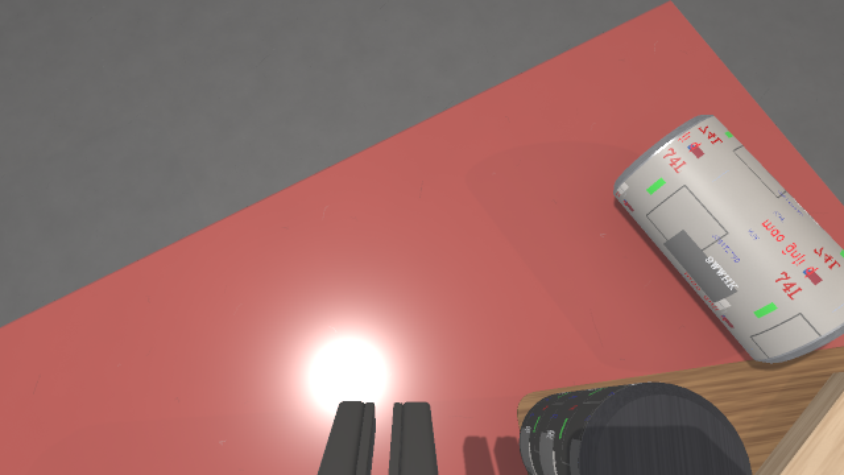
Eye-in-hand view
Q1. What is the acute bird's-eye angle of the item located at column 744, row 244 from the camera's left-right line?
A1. approximately 56 degrees

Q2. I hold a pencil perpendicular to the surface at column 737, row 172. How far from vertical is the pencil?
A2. approximately 7 degrees

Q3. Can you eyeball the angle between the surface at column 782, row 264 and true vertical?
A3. approximately 70 degrees

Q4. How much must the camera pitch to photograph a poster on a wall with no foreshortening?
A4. approximately 72 degrees

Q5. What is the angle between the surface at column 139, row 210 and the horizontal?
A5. approximately 0 degrees

